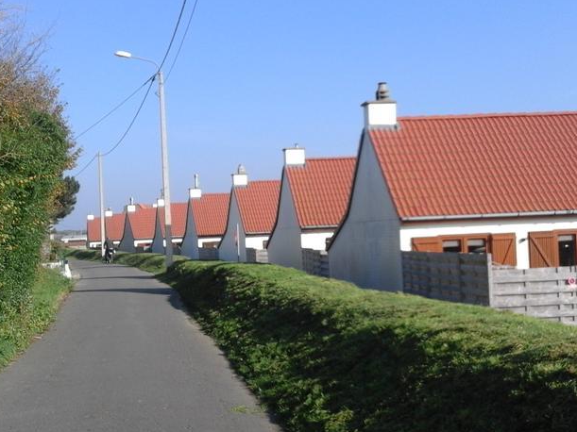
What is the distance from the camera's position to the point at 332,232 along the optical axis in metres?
35.5

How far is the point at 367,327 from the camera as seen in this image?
37.0 ft

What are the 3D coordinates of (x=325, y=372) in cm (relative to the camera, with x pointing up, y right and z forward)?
(-186, 44, 1067)

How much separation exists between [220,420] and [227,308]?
11.2 meters

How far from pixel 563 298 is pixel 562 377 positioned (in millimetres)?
8873

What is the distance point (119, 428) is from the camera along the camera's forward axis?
891cm

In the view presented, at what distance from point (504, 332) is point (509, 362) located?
144cm

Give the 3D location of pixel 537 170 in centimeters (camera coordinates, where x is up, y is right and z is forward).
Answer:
(122, 662, 2382)

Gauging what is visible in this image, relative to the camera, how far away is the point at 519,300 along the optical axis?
15101 millimetres

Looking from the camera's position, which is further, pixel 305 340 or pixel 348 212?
pixel 348 212

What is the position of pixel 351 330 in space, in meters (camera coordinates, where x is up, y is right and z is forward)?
(-1.50, 0.83, 11.69)

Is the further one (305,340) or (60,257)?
(60,257)

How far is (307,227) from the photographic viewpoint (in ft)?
115

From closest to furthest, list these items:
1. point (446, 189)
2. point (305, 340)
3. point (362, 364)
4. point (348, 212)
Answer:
point (362, 364)
point (305, 340)
point (446, 189)
point (348, 212)

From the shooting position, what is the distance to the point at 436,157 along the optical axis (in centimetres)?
2426

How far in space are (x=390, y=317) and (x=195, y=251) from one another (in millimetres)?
51358

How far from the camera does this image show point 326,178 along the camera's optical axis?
3717cm

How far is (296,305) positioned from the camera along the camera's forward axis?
1554 centimetres

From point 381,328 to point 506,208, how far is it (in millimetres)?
12392

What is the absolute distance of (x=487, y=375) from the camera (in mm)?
7470

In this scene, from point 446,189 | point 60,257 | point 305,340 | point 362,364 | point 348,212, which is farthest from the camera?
point 60,257

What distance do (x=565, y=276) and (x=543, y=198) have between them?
25.8 feet

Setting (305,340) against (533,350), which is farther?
(305,340)
